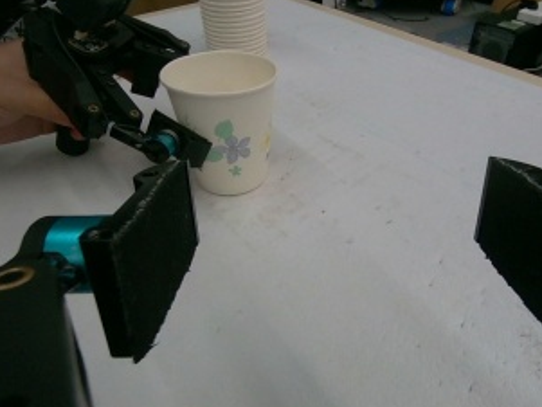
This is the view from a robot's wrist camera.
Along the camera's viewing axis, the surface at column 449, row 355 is 7 in out.
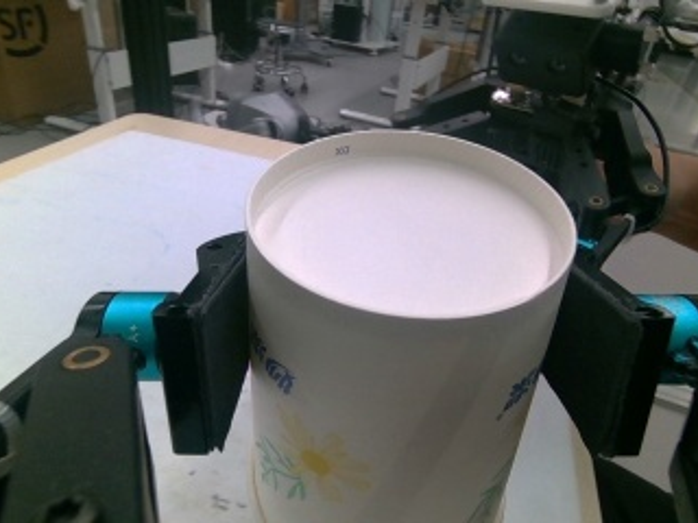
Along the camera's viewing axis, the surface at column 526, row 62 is 8 in out.
